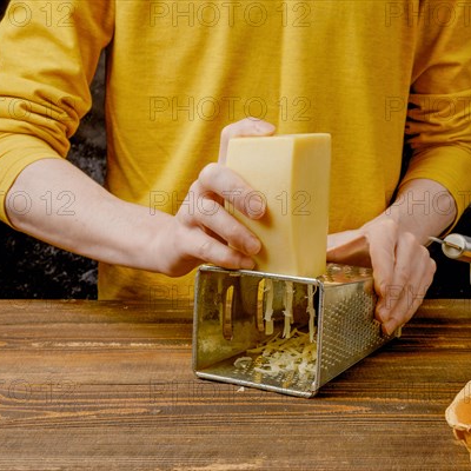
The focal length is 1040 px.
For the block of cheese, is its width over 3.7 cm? Yes.
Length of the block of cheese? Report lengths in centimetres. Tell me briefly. Probably 11.2 cm.
